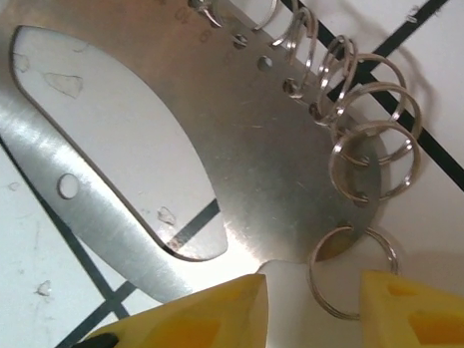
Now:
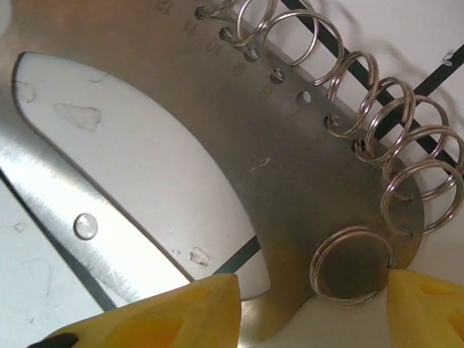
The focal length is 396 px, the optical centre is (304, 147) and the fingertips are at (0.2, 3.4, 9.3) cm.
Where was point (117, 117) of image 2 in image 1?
[96, 83]
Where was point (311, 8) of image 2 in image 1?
out of view
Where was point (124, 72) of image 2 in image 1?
[104, 42]
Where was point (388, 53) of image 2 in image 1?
[346, 12]
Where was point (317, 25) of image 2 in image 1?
out of view
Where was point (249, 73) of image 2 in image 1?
[214, 39]
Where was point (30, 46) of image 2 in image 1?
[25, 20]
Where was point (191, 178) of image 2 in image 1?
[159, 142]
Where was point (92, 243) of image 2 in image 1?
[73, 202]
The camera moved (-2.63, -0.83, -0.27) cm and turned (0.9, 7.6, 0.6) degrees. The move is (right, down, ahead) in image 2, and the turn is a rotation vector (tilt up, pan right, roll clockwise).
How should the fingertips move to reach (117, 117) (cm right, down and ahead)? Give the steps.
Match in image 1: (96, 83)
Lens distortion: small
Corrected for the turn = (96, 83) rotated by (-0.9, -7.6, -0.6) degrees = (23, 87)
Disparity in x = 23 - 117 = -94 px
Pixels from centre = 23 - 304 = -281 px
Depth = (focal length × move right - pixels from centre × move ahead) / disparity = (396 × (-2.63) - (-281) × (-0.27)) / (-94) = (-1041.48 - 75.87) / (-94) = -1117.35 / (-94) = 11.9 cm
Right of the camera = (x - centre x) × depth / focal length = (117 - 304) × 11.9 / 396 = -5.6 cm
Down from the camera = (y - centre y) × depth / focal length = (117 - 147) × 11.9 / 396 = -0.9 cm
Offset = (right, down, depth) - fingertips = (-5.6, -0.9, 11.9) - (0.2, 3.4, 9.3) = (-5.8, -4.3, 2.6) cm
Between the fingers? no
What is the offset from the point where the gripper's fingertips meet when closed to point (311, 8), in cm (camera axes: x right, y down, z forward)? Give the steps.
Match in image 1: out of view, so can't triangulate
Estimated depth ≈ 11.6 cm
Right of the camera = (x - centre x) × depth / focal length = (311 - 304) × 11.6 / 396 = 0.2 cm
Down from the camera = (y - centre y) × depth / focal length = (8 - 147) × 11.6 / 396 = -4.1 cm
Offset = (right, down, depth) - fingertips = (0.2, -4.1, 11.6) - (0.2, 3.4, 9.3) = (0.0, -7.5, 2.3) cm
Between the fingers? no
